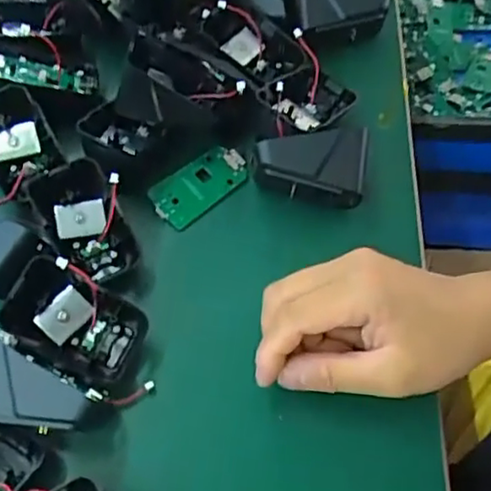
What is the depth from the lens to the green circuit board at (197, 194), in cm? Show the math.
Edges: (158, 215), (243, 158)
Actual size across the line of sight ≈ 6.4 cm
Size in the image = √((243 − 158)² + (215 − 158)²) = 102 px
Focal length ≈ 640 px
Depth = focal length × actual size ÷ size in the image = 640 × 6.4 ÷ 102 = 40.2 cm
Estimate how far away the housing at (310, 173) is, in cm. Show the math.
Edges: (254, 167), (365, 167)
Actual size across the line of sight ≈ 6.5 cm
Size in the image = 365 − 254 = 111 px
Depth = focal length × actual size ÷ size in the image = 640 × 6.5 ÷ 111 = 37.5 cm
